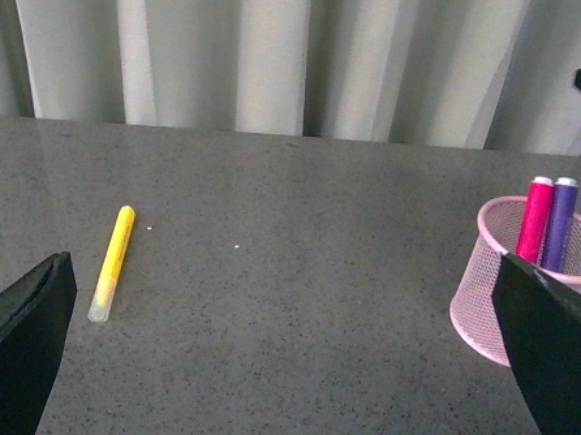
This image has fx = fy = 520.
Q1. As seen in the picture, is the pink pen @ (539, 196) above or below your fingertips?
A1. Above.

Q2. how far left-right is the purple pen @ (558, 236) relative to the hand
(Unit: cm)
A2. 20.2 centimeters right.

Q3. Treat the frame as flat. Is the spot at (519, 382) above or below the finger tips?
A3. Below.

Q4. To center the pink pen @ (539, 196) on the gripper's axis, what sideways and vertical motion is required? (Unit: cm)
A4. 19.3 centimeters right / 11.6 centimeters down.

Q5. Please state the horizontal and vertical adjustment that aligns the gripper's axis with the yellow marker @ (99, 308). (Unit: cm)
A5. 11.3 centimeters left / 23.3 centimeters down.

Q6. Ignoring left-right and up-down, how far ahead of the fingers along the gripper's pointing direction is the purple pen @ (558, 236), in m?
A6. 0.188 meters.

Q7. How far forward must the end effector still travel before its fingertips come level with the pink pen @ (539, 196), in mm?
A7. 204 millimeters.

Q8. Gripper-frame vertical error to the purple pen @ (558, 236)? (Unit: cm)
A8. 13.7 centimeters down.

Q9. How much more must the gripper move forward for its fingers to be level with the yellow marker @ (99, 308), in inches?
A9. 8.7 inches.

